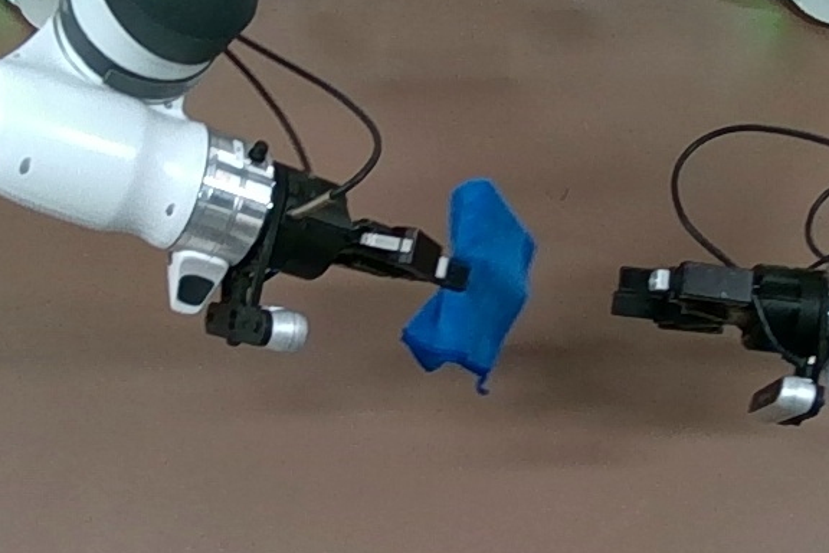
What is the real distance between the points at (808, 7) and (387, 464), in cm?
84.0
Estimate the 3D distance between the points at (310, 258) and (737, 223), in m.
0.704
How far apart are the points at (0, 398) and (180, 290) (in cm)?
59.5
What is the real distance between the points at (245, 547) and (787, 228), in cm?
76.2
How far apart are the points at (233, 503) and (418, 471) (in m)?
0.214
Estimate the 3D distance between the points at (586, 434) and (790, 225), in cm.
37.8
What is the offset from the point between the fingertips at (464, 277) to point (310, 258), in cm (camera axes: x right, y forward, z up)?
-10.9, -10.5, 0.9
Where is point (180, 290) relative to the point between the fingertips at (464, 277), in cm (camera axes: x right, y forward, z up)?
-20.1, -10.2, -1.3
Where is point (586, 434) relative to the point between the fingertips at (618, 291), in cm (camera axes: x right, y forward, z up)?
1.1, 26.9, -15.9
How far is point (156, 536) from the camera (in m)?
1.063
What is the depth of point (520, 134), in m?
1.237
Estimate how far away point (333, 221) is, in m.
0.653
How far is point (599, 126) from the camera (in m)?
1.235
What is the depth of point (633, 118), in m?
1.235
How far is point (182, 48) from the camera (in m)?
0.560
